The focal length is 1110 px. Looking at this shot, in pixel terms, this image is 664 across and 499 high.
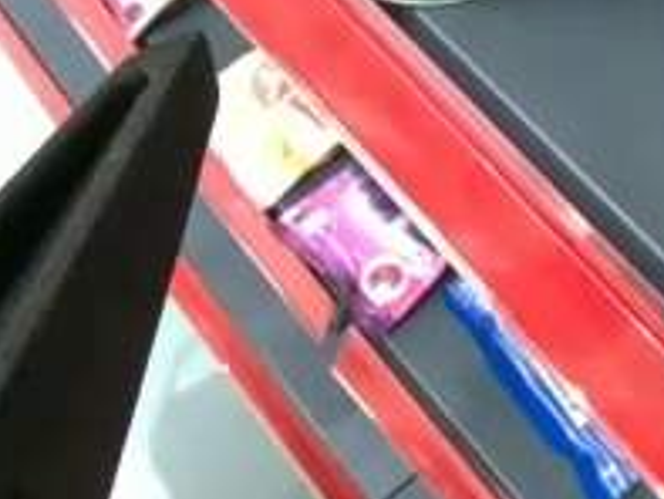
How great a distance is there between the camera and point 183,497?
120.3 centimetres

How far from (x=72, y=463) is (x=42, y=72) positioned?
1.318 meters

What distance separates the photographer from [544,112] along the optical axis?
11.13 inches

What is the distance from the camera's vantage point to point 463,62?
11.56 inches

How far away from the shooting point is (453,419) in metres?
0.685

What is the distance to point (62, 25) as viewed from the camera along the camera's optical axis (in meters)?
1.385

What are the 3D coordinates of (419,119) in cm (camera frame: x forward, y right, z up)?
(30.0, 2.4, 3.5)

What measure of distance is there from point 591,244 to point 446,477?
448mm

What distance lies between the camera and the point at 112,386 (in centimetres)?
10.5

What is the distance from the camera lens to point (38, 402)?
0.092 metres

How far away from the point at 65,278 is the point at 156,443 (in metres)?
1.164

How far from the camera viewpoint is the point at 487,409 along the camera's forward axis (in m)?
0.679

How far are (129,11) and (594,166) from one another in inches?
24.93

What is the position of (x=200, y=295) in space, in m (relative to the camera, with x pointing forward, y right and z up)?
(1.191, -0.125, -0.044)

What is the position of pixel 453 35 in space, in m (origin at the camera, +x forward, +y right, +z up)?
(0.298, 0.033, 0.058)

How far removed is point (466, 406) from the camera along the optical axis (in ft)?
2.244
